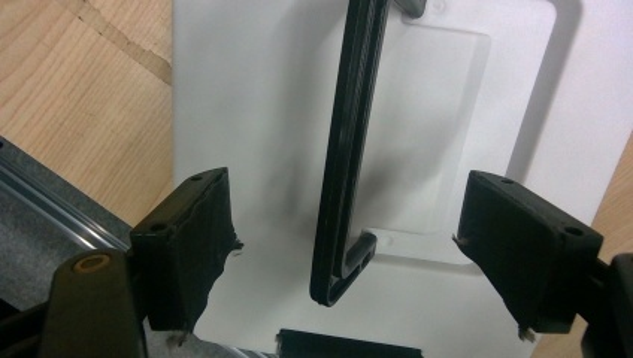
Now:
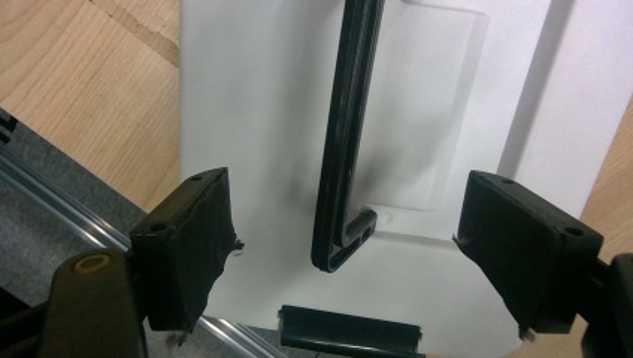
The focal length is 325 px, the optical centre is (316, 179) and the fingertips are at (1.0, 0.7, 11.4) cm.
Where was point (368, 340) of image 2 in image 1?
out of view
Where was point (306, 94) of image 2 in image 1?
[305, 112]
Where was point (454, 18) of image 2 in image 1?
[456, 38]
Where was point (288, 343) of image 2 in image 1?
out of view
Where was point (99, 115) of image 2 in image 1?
[90, 134]
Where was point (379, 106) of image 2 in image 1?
[383, 113]
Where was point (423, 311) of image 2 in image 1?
[422, 331]
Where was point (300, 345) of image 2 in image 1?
out of view
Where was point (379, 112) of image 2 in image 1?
[382, 118]
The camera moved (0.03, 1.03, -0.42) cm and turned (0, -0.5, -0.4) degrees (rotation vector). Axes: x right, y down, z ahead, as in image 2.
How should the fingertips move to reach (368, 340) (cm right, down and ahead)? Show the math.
Same point in image 1: out of view, so can't triangulate
Estimated depth ≈ 16.1 cm
Right of the camera = (x − centre x) × depth / focal length = (368 − 316) × 16.1 / 325 = 2.6 cm
Down from the camera = (y − centre y) × depth / focal length = (340 − 179) × 16.1 / 325 = 8.0 cm
From the fingertips = (right, down, depth) − fingertips = (2.6, 8.0, 16.1) − (1.0, 0.7, 11.4) = (1.6, 7.3, 4.7) cm
Is that point where the fingertips would close? no
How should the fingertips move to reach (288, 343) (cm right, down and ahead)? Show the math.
Same point in image 1: out of view, so can't triangulate
Estimated depth ≈ 16.2 cm
Right of the camera = (x − centre x) × depth / focal length = (288 − 316) × 16.2 / 325 = -1.4 cm
Down from the camera = (y − centre y) × depth / focal length = (343 − 179) × 16.2 / 325 = 8.2 cm
From the fingertips = (right, down, depth) − fingertips = (-1.4, 8.2, 16.2) − (1.0, 0.7, 11.4) = (-2.4, 7.5, 4.8) cm
Is that point where the fingertips would close? no
